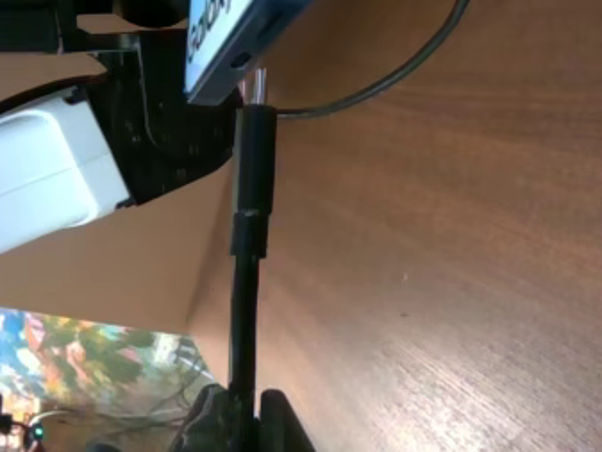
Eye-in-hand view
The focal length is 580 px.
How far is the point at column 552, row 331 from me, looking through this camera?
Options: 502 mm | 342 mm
342 mm
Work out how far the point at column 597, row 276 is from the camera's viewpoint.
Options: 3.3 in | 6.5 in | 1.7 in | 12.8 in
12.8 in
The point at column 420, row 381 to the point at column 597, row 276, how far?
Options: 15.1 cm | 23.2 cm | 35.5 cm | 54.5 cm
15.1 cm
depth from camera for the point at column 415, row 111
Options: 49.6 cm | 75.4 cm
49.6 cm
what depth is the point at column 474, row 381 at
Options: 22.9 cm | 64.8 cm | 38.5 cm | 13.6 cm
38.5 cm
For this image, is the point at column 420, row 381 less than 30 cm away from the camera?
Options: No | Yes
No
